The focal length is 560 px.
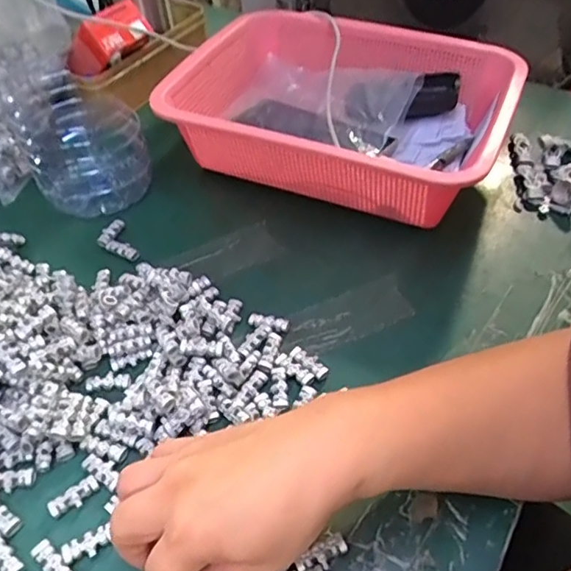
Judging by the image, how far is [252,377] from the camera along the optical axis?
38.8 cm

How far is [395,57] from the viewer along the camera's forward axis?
1.856 ft

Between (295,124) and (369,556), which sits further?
(295,124)

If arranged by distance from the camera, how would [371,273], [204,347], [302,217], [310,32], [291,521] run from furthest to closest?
1. [310,32]
2. [302,217]
3. [371,273]
4. [204,347]
5. [291,521]

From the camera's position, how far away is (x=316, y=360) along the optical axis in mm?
396

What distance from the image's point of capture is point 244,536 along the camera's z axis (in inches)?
9.89

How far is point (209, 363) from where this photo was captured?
39.7 centimetres

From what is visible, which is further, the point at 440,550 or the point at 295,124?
the point at 295,124

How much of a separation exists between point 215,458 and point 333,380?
134 millimetres

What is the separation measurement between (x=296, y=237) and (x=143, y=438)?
0.715 feet

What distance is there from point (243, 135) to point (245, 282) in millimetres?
121

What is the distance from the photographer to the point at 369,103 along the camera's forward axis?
0.51 metres

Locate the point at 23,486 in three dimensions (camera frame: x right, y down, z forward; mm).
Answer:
(-161, 124, 347)

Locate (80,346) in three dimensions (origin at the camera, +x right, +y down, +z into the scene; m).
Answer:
(-0.145, 0.043, 0.397)

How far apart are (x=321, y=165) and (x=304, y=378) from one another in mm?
175

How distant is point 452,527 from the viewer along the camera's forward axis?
32.6 cm

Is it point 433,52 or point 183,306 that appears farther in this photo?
point 433,52

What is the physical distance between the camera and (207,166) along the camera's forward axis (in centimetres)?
53.6

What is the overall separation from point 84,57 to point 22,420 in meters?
0.39

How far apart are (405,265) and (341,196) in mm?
84

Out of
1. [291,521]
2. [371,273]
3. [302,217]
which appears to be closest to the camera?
[291,521]

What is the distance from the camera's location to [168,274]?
1.428ft

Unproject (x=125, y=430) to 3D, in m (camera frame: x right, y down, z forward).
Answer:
(-0.103, 0.093, 0.363)
